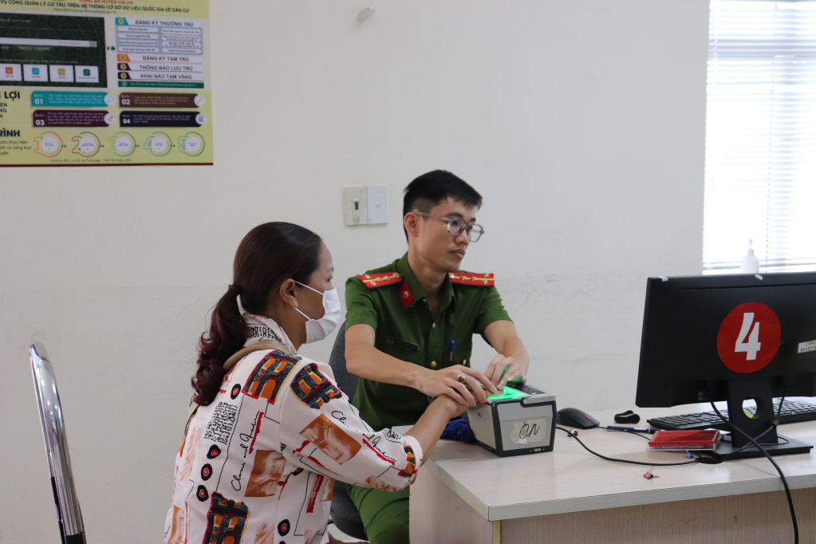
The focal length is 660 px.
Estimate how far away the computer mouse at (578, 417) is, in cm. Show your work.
Edges: (557, 414), (599, 423)
True size ≈ 11.4 cm
Apparent size = √((599 - 557)² + (423 - 414)²) = 43 px
Distance from the camera = focal length × true size / apparent size = 660 × 11.4 / 43 = 175.0 cm
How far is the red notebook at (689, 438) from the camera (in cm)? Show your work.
Edges: (649, 441), (720, 439)
True size ≈ 16.5 cm
Apparent size = √((720 - 649)² + (441 - 439)²) = 71 px
Distance from the camera = focal length × true size / apparent size = 660 × 16.5 / 71 = 153.4 cm
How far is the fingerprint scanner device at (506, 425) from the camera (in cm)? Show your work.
Edges: (467, 420), (556, 420)
True size ≈ 20.1 cm
Apparent size = 556 - 467 = 89 px
Distance from the camera = focal length × true size / apparent size = 660 × 20.1 / 89 = 149.1 cm
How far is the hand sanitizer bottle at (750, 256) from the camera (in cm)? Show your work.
Edges: (750, 238), (750, 273)
True size ≈ 16.4 cm
Apparent size = 273 - 238 = 35 px
Distance from the camera = focal length × true size / apparent size = 660 × 16.4 / 35 = 309.3 cm
